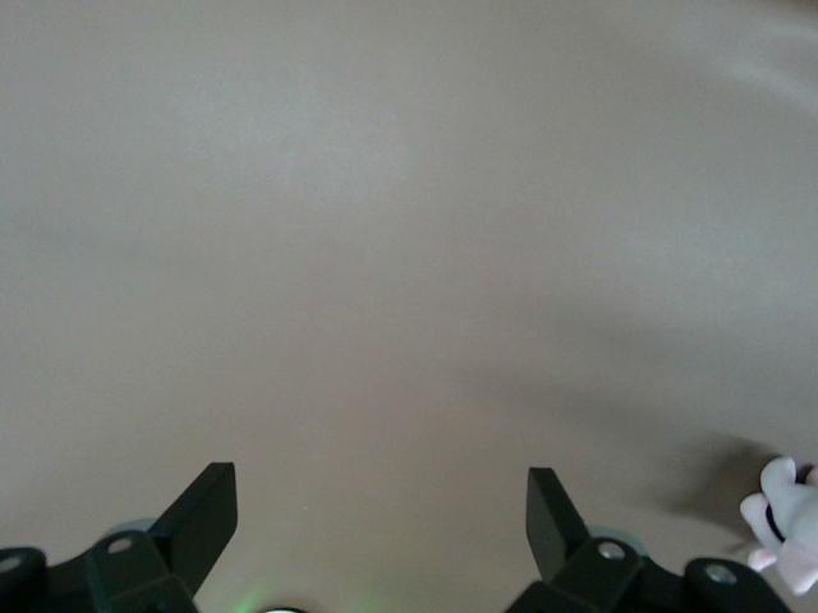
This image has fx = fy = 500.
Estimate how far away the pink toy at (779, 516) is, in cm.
54.8
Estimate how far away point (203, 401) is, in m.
0.648
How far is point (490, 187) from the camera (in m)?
0.569
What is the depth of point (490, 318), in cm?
59.6
